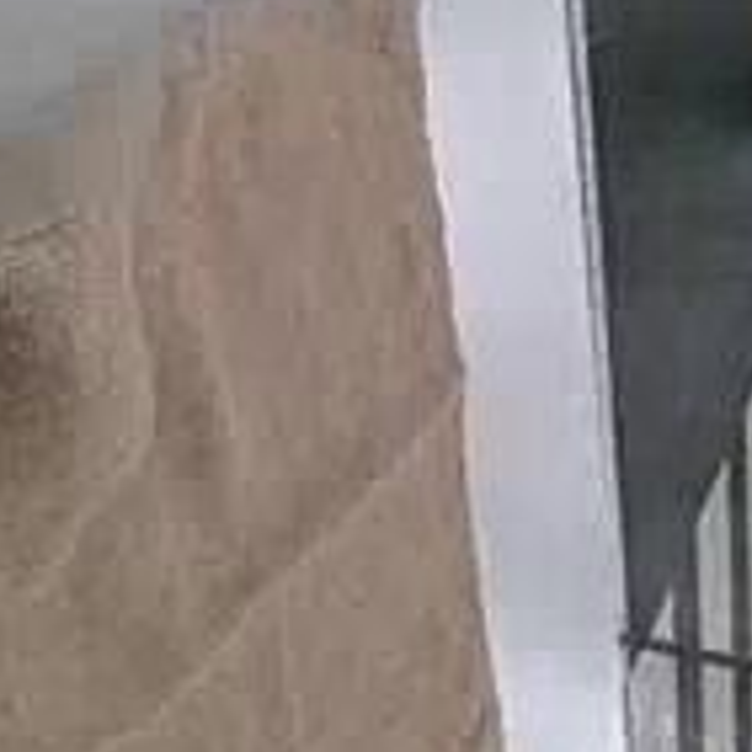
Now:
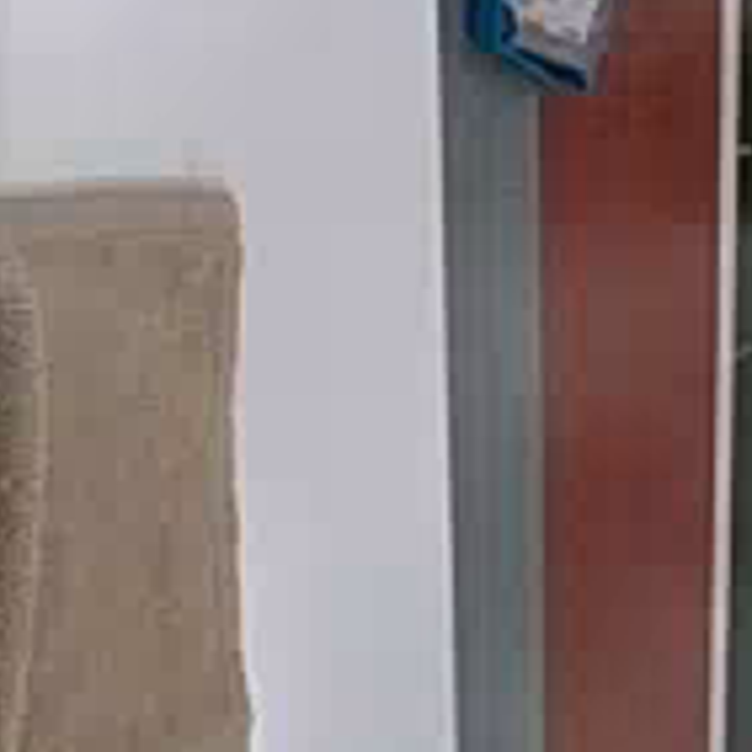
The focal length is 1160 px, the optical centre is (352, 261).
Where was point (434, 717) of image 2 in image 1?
[571, 262]
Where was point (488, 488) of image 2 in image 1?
hidden
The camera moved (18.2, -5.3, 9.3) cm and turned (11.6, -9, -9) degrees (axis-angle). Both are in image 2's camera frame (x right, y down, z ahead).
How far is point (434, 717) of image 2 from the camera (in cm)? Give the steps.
In image 1: (571, 262)
Lens distortion: small
With the camera's turn undone = (571, 262) rotated by (-11.6, 9, 9) degrees = (753, 557)
Disparity in x = 753 − 434 = 319 px
Pixels from centre = 753 − 352 = 401 px
Depth = (focal length × move right − pixels from centre × move ahead) / disparity = (1160 × 18.2 − 401 × 9.3) / 319 = (21112 − 3729.3) / 319 = 17382.7 / 319 = 54.5 cm
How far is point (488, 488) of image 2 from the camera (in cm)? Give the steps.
In image 1: hidden, so can't triangulate
Estimated depth ≈ 208.7 cm
